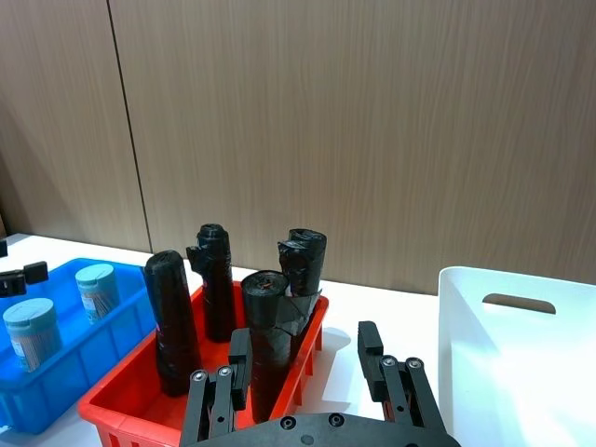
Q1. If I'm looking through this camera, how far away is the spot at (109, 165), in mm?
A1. It's 707mm away.

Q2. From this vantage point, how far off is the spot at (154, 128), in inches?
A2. Estimated at 25.6in.

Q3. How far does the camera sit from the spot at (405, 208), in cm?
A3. The camera is 56.2cm from the spot at (405, 208).

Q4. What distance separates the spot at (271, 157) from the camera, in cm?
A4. The spot at (271, 157) sits about 60.1cm away.

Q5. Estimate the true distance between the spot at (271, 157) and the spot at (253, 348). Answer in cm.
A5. 34.6cm or so.

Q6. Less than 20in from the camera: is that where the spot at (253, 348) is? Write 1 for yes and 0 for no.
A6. 1

